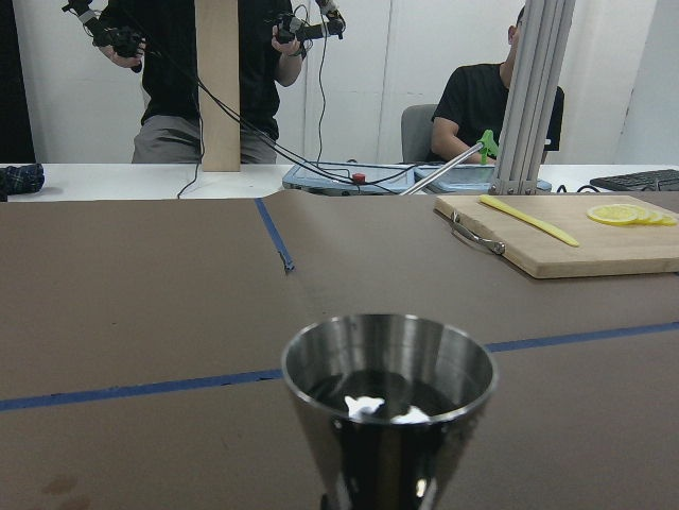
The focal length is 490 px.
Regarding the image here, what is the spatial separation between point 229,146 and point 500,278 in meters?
0.905

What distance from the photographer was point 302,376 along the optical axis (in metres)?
0.126

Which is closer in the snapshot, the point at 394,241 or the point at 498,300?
the point at 498,300

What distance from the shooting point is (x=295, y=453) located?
10.07 inches

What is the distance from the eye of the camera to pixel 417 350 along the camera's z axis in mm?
136

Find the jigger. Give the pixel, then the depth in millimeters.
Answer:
(387,410), 138 millimeters

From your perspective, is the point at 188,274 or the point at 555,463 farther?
the point at 188,274

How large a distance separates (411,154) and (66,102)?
5.072 ft

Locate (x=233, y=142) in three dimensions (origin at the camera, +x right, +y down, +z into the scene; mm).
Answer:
(-262, -283, 1218)

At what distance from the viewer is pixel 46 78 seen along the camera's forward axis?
2136 millimetres

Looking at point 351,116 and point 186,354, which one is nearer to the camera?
point 186,354

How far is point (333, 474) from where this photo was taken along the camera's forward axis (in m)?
0.110

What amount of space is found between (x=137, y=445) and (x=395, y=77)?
2.601 metres

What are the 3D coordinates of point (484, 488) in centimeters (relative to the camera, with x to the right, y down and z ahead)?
(7.1, 11.3, 24.2)

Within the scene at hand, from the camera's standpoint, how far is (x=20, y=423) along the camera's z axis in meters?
0.263

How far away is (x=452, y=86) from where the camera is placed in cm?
187.4

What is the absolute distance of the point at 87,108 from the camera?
7.312ft

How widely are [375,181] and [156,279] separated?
2.391 feet
